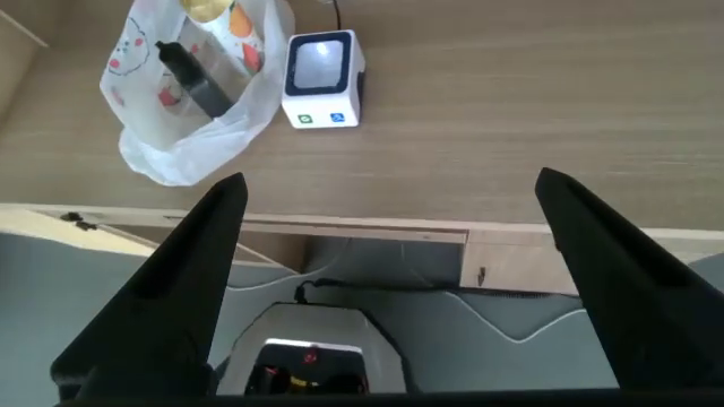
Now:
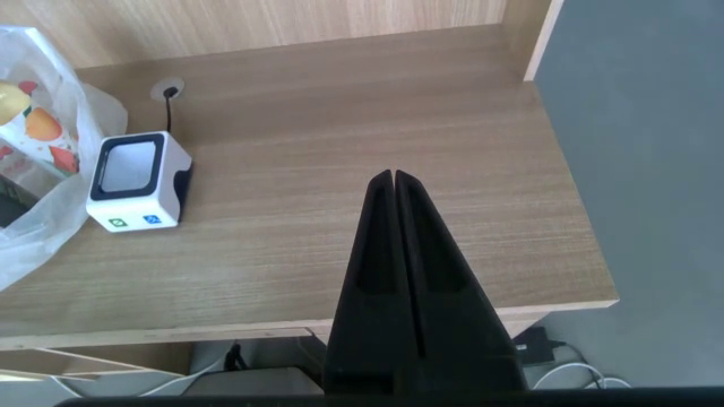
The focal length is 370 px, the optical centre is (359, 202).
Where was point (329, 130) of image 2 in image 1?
[507, 38]
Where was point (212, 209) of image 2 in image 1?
[388, 113]
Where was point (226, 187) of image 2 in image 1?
[401, 91]
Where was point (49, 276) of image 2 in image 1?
[246, 162]
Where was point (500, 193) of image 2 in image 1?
[712, 115]
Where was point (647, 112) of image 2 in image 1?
out of view
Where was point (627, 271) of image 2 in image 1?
out of view
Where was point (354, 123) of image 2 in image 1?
[535, 32]
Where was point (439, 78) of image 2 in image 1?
out of view
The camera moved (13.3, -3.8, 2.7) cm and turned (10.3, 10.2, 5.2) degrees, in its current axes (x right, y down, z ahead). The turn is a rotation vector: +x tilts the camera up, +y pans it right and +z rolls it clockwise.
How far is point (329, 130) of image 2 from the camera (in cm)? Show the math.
Same point in image 1: (507, 38)
Lens distortion: small
Without the rotation = (507, 38) rotated by (-10.3, -10.2, -5.2) degrees = (418, 110)
Parallax in x = 418 - 329 = 89 px
Pixels from centre = 418 - 359 = 59 px
Depth = (focal length * move right - pixels from centre * move ahead) / parallax = (370 * 13.3 - 59 * 2.7) / 89 = (4921 - 159.3) / 89 = 4761.7 / 89 = 53.5 cm
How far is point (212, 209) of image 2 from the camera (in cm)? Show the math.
Same point in image 1: (388, 113)
Lens distortion: small
Without the rotation = (388, 113) rotated by (-10.3, -10.2, -5.2) degrees = (317, 182)
Parallax in x = 317 - 212 = 105 px
Pixels from centre = 317 - 359 = -42 px
Depth = (focal length * move right - pixels from centre * move ahead) / parallax = (370 * 13.3 - (-42) * 2.7) / 105 = (4921 - (-113.4)) / 105 = 5034.4 / 105 = 47.9 cm
